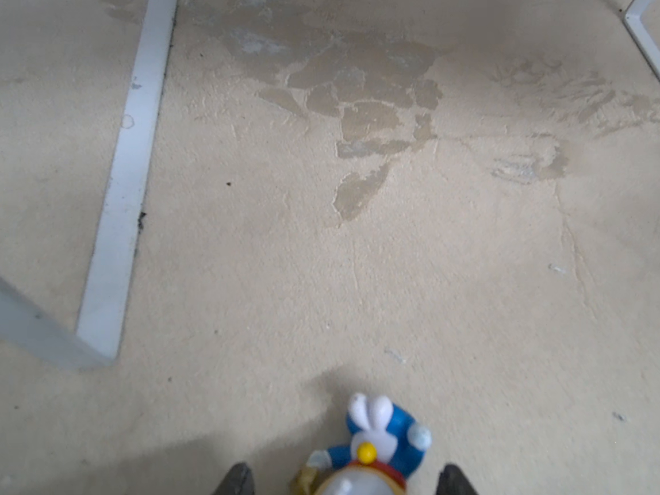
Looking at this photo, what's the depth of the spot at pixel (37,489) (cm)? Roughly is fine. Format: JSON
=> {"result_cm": 10}
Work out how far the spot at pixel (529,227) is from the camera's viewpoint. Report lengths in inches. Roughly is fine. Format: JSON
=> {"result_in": 6}
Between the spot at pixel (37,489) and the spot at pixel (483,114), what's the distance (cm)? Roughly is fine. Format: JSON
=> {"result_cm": 21}
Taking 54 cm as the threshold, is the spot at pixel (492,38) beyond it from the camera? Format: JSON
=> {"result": false}
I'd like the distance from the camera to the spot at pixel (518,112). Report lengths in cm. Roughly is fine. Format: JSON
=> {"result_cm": 19}
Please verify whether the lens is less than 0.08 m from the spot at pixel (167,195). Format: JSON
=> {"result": false}
